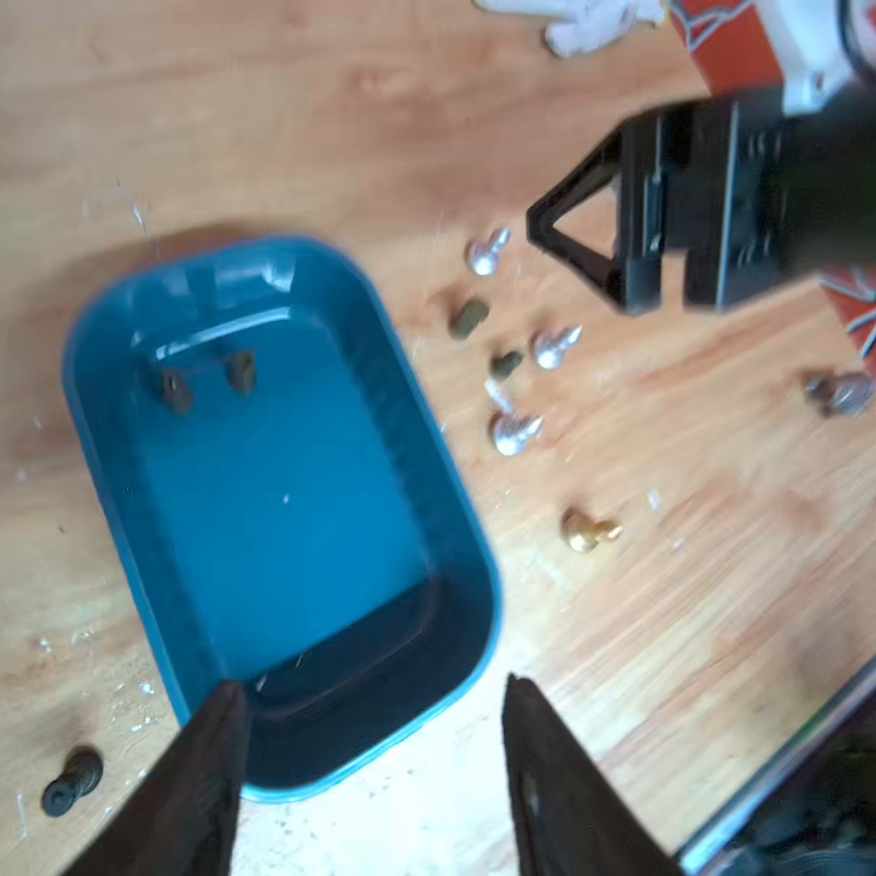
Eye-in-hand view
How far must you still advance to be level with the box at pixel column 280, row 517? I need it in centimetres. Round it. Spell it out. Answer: Eighteen centimetres.
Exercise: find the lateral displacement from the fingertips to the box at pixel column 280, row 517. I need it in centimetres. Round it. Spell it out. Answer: Left five centimetres.
